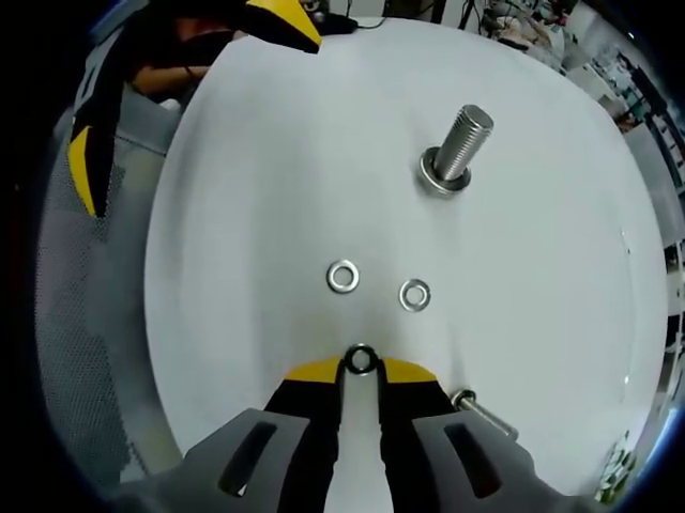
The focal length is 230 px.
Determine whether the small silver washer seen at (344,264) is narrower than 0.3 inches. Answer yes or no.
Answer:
no
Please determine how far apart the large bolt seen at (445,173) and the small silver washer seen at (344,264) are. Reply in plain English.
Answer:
Straight-line distance, the large bolt seen at (445,173) to the small silver washer seen at (344,264): 3.3 inches.
